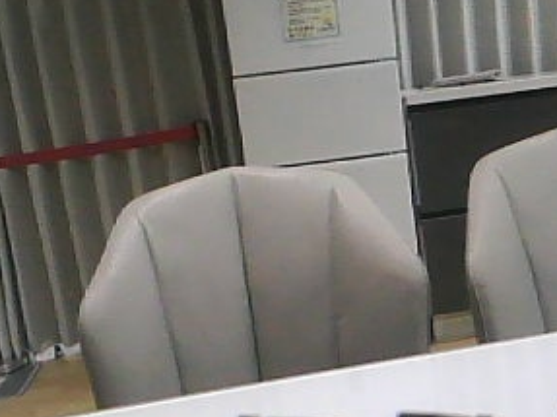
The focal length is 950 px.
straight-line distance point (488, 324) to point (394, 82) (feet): 6.2
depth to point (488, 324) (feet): 4.2
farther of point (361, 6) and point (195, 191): point (361, 6)
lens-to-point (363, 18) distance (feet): 10.0
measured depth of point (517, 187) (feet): 4.5
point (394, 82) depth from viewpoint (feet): 10.1
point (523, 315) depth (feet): 4.3
